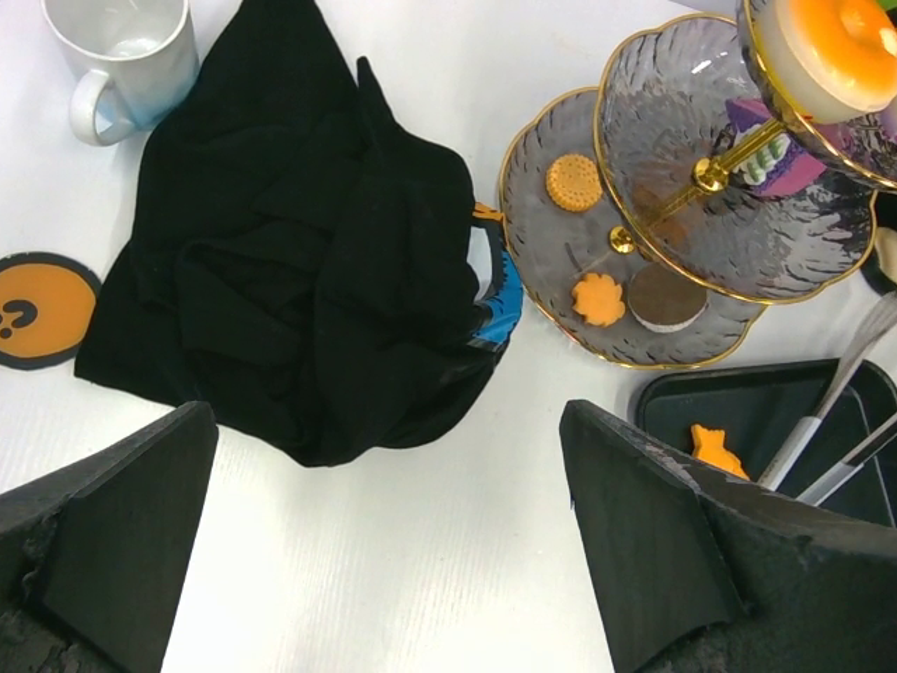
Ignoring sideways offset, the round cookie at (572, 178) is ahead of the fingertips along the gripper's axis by 13.1 inches.
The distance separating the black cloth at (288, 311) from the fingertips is 9.9 inches.
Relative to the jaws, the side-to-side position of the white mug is 7.3 inches to the left.
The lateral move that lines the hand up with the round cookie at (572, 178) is 5.9 inches to the right.
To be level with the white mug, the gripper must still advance 13.9 inches.
